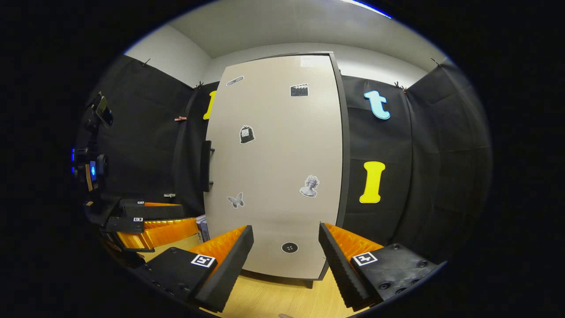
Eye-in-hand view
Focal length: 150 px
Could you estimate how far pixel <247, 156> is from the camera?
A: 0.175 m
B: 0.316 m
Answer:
B: 0.316 m
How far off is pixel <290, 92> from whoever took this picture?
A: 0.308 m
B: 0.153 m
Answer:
A: 0.308 m
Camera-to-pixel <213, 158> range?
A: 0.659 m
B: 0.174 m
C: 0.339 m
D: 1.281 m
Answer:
C: 0.339 m
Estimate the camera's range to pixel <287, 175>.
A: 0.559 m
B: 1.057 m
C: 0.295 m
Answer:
C: 0.295 m
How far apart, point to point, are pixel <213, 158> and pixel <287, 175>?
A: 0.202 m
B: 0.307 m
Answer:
A: 0.202 m
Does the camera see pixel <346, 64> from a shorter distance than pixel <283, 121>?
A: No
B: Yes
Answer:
A: No
